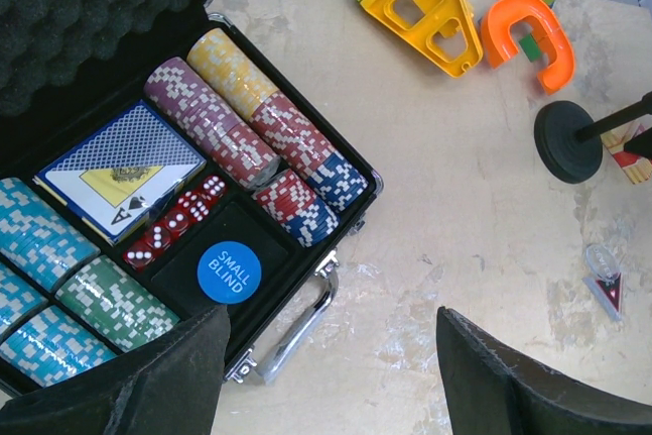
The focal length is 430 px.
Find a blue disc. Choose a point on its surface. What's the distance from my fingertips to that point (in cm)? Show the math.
Where the fingertips would meet: pixel (332, 315), depth ~ 14.8 cm
Blue disc: pixel (228, 265), depth ~ 34.5 cm
Forward = object depth - fingertip depth = 34.5 - 14.8 = 19.7 cm
Right of the fingertips ~ -9.3 cm
Down from the fingertips ~ -0.7 cm
Straight-line distance = sqrt(forward**2 + right**2 + down**2) = sqrt(19.7**2 + (-9.3)**2 + (-0.7)**2) = 21.8 cm
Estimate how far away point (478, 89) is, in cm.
51.5
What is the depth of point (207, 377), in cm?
12.3
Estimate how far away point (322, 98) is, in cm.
42.4
